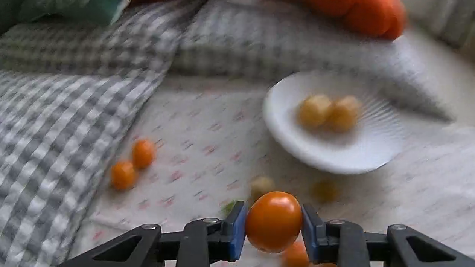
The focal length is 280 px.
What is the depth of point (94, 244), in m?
0.264
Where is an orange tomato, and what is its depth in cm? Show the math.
Position in the image: (274, 222)
Endpoints: (266, 252), (281, 191)
Apparent size = √((281 − 266)² + (252 − 191)²) = 63 px
True size ≈ 3.2 cm
Distance from the camera = focal length × true size ÷ apparent size = 280 × 3.2 ÷ 63 = 14.2 cm
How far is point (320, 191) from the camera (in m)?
0.356
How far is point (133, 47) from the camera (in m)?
0.424
